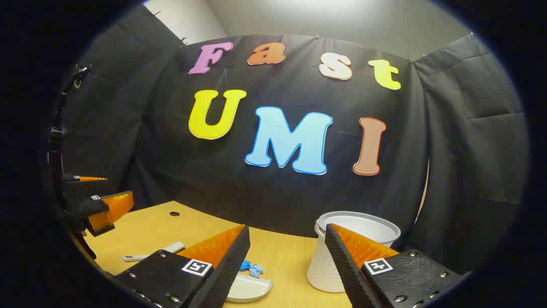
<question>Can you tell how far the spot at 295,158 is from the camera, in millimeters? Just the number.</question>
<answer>726</answer>
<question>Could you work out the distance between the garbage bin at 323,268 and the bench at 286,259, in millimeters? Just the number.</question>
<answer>224</answer>
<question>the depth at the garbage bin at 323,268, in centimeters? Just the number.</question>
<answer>26.3</answer>
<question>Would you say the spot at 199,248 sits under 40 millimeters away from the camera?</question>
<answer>No</answer>
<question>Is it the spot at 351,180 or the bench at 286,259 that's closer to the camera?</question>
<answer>bench at 286,259</answer>
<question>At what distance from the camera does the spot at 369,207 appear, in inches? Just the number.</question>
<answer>25.5</answer>
